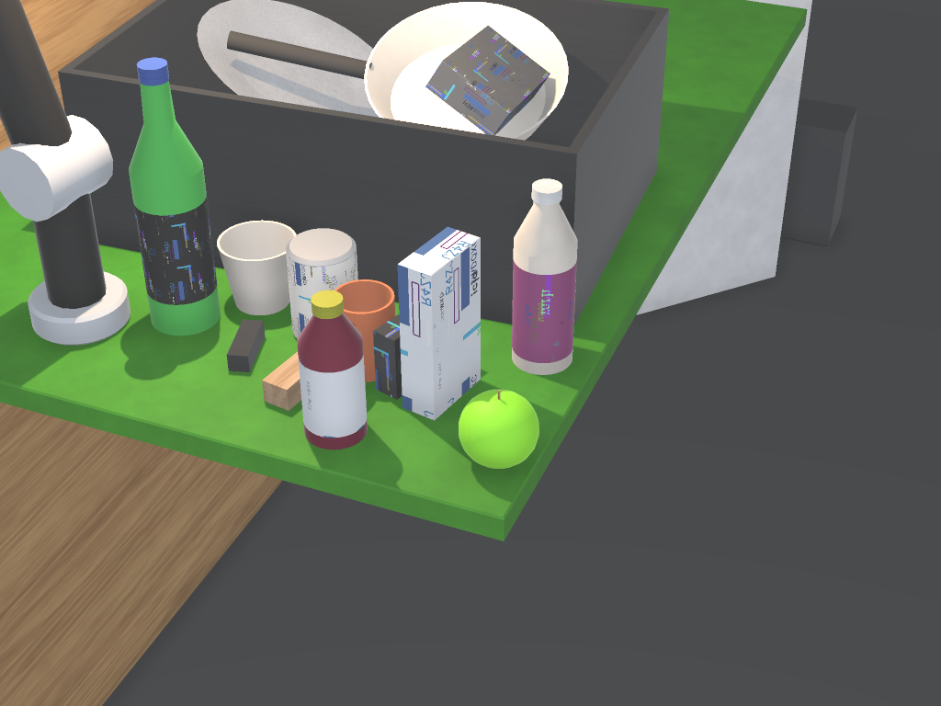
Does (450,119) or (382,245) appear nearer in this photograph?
(382,245)

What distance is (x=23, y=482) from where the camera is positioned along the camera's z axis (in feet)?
6.852

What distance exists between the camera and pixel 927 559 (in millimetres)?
2711

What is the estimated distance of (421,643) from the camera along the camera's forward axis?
8.344 feet

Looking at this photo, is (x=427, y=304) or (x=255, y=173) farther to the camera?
(x=255, y=173)

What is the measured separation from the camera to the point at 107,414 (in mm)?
1519

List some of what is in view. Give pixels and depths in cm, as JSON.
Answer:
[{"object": "box", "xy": [439, 322], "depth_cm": 144.4}]

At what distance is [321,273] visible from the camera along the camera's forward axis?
1.547m

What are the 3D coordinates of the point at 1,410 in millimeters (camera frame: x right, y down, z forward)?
(-629, 77, 2004)

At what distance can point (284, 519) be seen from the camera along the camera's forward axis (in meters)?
2.804

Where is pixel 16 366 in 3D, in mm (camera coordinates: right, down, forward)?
(-480, 14, 1580)

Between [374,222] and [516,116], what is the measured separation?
25.0cm

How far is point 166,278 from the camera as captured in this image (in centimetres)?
158.5

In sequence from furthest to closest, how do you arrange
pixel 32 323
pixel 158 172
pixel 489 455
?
1. pixel 32 323
2. pixel 158 172
3. pixel 489 455

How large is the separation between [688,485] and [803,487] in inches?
8.67

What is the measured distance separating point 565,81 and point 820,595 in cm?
127.1

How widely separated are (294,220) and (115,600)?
987 mm

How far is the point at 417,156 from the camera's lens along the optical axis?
61.59 inches
